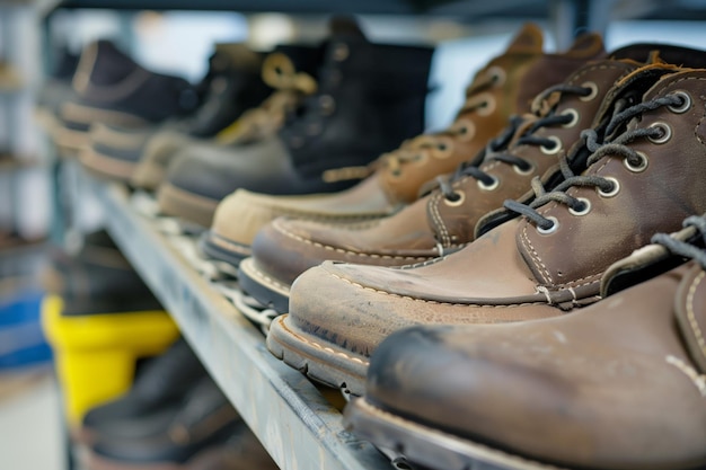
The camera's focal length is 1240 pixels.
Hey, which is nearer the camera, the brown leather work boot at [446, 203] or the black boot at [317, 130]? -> The brown leather work boot.
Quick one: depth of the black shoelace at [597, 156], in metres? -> 0.659 metres.
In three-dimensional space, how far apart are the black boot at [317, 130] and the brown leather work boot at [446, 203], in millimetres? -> 268 millimetres.
